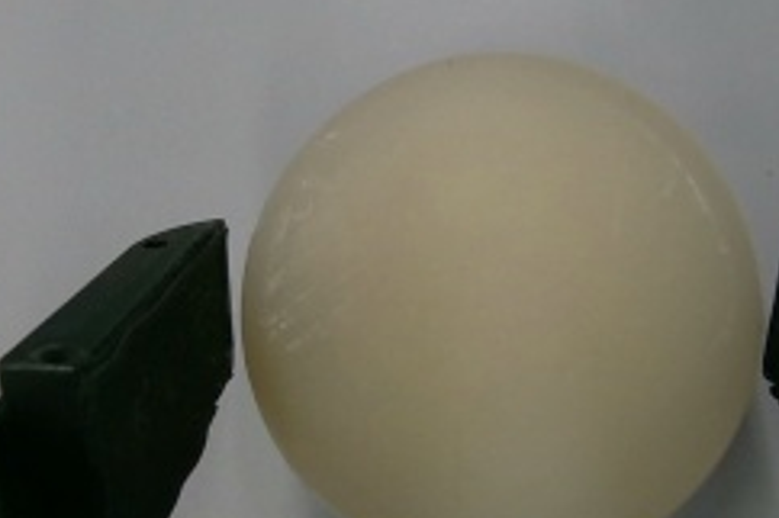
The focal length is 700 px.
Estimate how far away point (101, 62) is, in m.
0.129
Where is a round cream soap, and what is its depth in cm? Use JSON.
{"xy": [503, 310], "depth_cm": 8.0}
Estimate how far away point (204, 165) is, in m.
0.124
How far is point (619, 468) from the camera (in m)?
0.076
